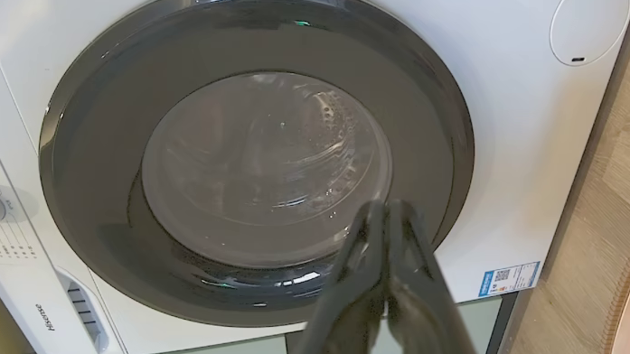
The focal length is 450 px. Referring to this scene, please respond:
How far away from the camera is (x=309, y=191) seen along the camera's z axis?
61.9 cm

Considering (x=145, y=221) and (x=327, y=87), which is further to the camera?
(x=145, y=221)

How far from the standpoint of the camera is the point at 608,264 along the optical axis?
2.058ft

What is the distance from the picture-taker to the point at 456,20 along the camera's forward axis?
47.8cm

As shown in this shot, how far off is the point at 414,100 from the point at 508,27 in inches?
5.68

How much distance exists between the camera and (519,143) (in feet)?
1.926

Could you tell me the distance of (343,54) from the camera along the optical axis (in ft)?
1.507

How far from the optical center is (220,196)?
0.603 meters

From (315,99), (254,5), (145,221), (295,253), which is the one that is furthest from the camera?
(295,253)

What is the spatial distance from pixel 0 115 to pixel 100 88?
0.400 feet

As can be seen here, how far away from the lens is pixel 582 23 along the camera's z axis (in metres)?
0.495

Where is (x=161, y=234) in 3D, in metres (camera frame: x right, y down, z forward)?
(-0.192, 0.071, 0.603)

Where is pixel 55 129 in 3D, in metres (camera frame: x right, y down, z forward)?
(-0.257, -0.049, 0.479)

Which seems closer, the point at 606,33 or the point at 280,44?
the point at 280,44

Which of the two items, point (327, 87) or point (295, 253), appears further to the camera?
point (295, 253)

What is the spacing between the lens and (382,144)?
0.563 meters

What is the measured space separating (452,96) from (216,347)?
542 mm

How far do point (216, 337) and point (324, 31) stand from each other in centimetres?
51.3

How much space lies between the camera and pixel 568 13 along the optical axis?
1.595 feet

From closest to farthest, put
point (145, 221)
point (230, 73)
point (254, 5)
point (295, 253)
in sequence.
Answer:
point (254, 5) < point (230, 73) < point (145, 221) < point (295, 253)

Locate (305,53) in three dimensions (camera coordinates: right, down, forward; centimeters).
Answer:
(-1.0, -12.8, 46.0)

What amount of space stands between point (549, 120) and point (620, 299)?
0.250 m

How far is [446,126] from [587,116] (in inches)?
9.27
